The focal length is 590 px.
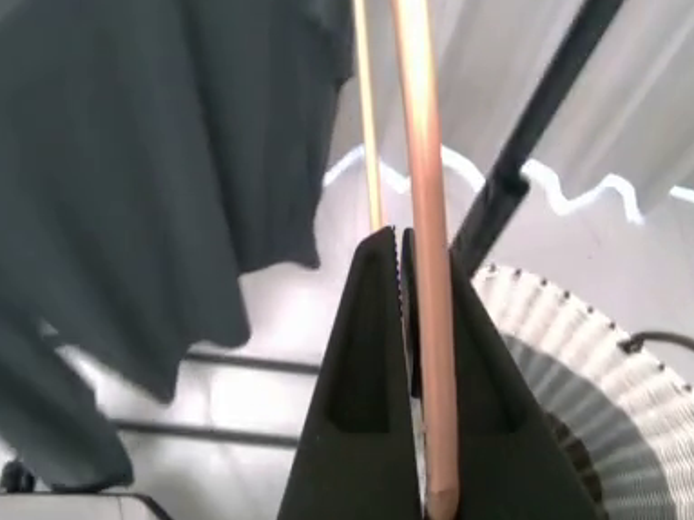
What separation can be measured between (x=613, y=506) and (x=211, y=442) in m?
0.69

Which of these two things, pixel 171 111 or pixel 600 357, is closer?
pixel 171 111

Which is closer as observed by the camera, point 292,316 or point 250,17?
point 250,17

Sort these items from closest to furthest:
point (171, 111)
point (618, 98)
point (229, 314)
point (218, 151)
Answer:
1. point (171, 111)
2. point (218, 151)
3. point (229, 314)
4. point (618, 98)

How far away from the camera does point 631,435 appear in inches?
32.80

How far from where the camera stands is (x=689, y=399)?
711 mm

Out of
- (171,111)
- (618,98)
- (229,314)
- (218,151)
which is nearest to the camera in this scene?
(171,111)

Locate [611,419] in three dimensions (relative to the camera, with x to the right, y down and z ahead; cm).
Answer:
(39.7, 23.9, 86.0)

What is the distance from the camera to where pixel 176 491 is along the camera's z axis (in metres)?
1.01

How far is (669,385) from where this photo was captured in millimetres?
726

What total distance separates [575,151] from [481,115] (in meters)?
0.26

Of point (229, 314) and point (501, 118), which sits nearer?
point (229, 314)

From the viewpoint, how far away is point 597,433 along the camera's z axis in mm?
908

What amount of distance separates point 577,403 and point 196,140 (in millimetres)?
717

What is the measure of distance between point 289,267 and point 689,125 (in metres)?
0.91

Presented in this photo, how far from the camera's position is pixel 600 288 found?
1.34 metres

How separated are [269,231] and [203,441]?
1.618 feet

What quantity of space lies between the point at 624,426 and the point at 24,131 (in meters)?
0.84

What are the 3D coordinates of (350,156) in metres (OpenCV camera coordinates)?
(0.010, -0.240, 1.359)

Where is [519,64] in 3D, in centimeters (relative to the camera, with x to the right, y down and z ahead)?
(33.6, -38.1, 113.1)

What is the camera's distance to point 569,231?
1402mm

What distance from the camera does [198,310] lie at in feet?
2.34

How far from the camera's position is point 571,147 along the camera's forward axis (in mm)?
1342
